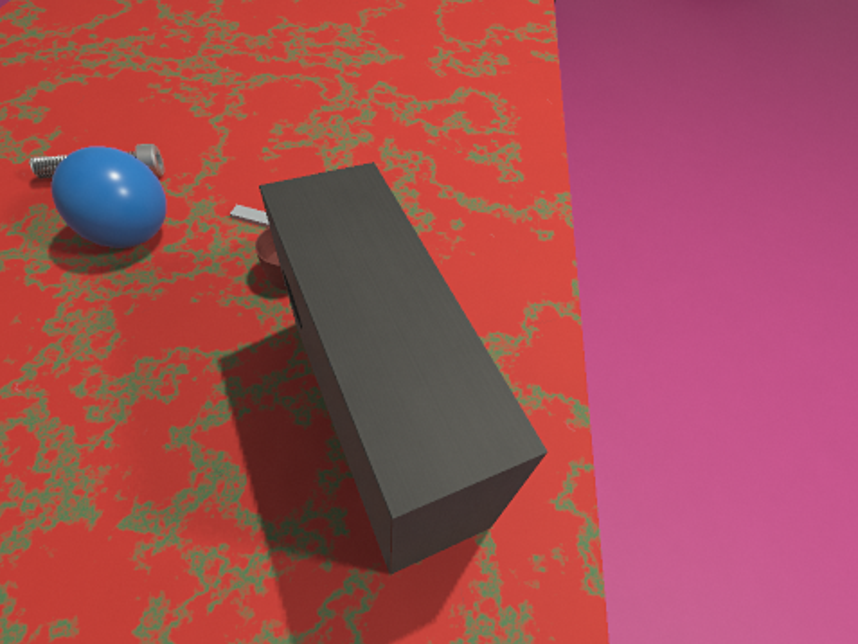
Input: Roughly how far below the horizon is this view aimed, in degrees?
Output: 52
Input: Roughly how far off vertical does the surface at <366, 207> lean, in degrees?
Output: 90
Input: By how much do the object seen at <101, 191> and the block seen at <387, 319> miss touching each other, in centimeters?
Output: 12
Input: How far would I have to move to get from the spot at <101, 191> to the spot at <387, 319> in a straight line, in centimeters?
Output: 24
